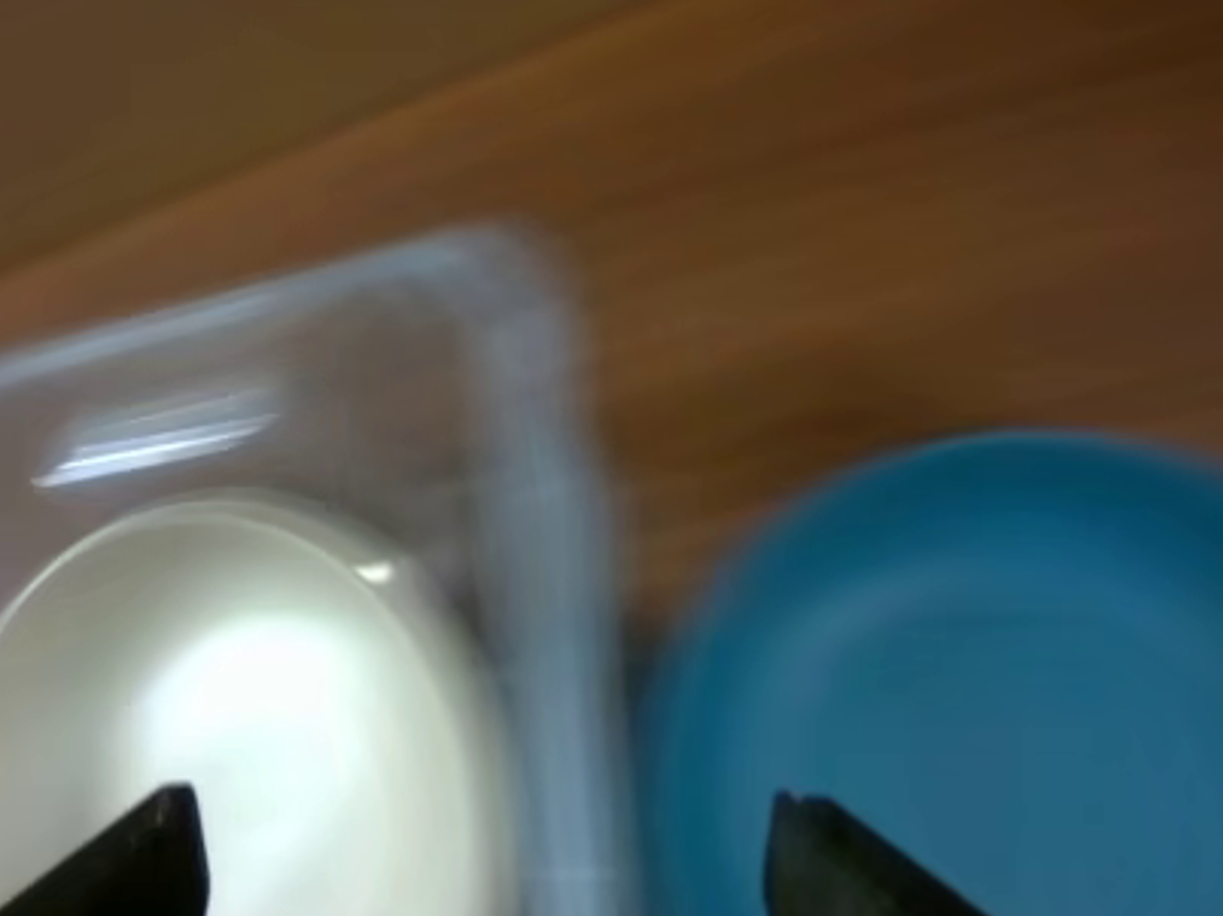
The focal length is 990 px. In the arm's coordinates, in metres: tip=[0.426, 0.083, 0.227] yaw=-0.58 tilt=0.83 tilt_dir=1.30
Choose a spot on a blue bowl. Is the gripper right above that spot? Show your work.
Blue bowl: pixel (1057, 646)
Going straight down, the gripper lands at: (754, 831)
Gap right in the image ≈ 0.093 m
Gap up in the image ≈ 0.053 m
Image right, in the arm's axes = (cos(yaw), sin(yaw)) = (cos(-0.58), sin(-0.58)) = (0.836, -0.548)
Image up, in the arm's axes = (-sin(yaw), cos(yaw)) = (0.548, 0.836)
Move = gap right × image right + gap up × image up = 0.093 × (0.836, -0.548) + 0.053 × (0.548, 0.836) = (0.107, -0.007) m
Goal = tip + move = (0.426, 0.083) + (0.107, -0.007) = (0.533, 0.076) m
Length of the move = √(0.107² + (-0.007)²) = 0.107 m
Lined up (within 0.02 m)? 0.107 ≥ 0.02, so no
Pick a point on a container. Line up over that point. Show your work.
Container: pixel (354, 384)
Going straight down, the gripper lands at: (754, 831)
Gap right in the image ≈ -0.104 m
Gap up in the image ≈ 0.129 m
Image right, in the arm's axes = (cos(yaw), sin(yaw)) = (cos(-0.58), sin(-0.58)) = (0.836, -0.548)
Image up, in the arm's axes = (-sin(yaw), cos(yaw)) = (0.548, 0.836)
Move = gap right × image right + gap up × image up = -0.104 × (0.836, -0.548) + 0.129 × (0.548, 0.836) = (-0.016, 0.165) m
Goal = tip + move = (0.426, 0.083) + (-0.016, 0.165) = (0.410, 0.248) m
Length of the move = √((-0.016)² + 0.165²) = 0.166 m
Lined up before the move (within 0.02 m)? 0.166 ≥ 0.02, so no
